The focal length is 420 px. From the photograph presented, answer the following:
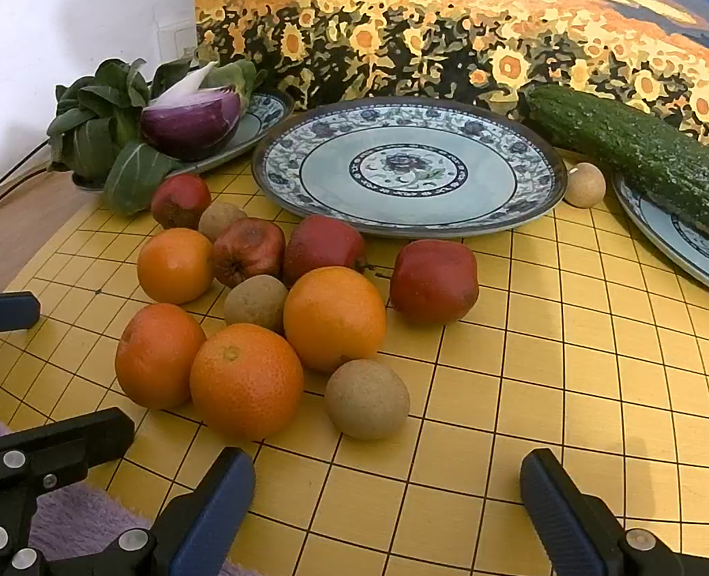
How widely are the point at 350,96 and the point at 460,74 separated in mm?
91

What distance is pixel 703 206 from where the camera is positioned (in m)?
0.169

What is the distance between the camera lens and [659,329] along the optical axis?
14.8 centimetres

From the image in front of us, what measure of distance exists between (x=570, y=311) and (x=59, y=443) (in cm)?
19.2

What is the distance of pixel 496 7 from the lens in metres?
0.238

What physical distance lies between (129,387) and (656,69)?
35.7cm

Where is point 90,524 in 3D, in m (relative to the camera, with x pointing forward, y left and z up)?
(0.098, 0.087, -0.070)

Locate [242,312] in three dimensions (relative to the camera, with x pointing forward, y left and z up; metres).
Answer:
(0.139, 0.038, -0.008)

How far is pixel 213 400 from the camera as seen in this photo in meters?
0.109

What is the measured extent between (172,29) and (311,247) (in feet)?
1.225

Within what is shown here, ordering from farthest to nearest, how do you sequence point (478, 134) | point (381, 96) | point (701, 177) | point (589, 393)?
point (381, 96) > point (478, 134) > point (701, 177) > point (589, 393)

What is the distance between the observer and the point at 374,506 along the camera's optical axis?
0.107 meters

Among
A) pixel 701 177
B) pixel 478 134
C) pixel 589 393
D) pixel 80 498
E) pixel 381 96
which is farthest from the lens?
pixel 381 96

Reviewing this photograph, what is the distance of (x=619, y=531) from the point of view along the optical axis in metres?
0.061

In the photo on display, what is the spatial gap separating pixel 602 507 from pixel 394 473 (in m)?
0.062

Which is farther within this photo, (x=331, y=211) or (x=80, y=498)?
(x=331, y=211)

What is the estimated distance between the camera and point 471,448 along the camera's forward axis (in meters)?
0.119

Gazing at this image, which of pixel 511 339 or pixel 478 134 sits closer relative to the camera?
pixel 511 339

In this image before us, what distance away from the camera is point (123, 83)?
0.216 metres

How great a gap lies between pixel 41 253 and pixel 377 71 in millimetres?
274

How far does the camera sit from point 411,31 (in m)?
0.271

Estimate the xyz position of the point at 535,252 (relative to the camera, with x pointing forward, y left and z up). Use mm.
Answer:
(185, -85, 18)
